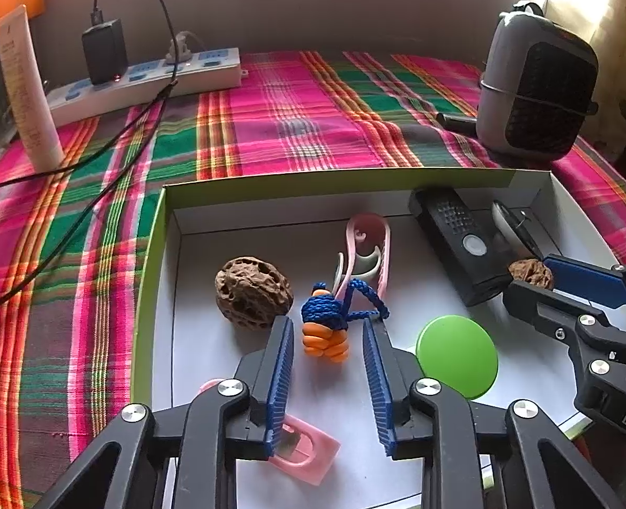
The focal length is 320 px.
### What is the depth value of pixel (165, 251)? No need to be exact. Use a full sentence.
By my estimate, pixel (165, 251) is 0.14 m from the camera.

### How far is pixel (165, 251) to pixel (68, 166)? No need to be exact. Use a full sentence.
The direct distance between pixel (165, 251) and pixel (68, 166) works out to 0.18 m.

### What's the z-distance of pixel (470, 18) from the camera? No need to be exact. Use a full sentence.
The camera sees pixel (470, 18) at a depth of 0.44 m.

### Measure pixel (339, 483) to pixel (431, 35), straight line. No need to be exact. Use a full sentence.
In the real scene, pixel (339, 483) and pixel (431, 35) are separated by 0.63 m, point to point.

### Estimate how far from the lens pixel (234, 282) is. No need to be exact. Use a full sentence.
From the lens, pixel (234, 282) is about 0.12 m away.

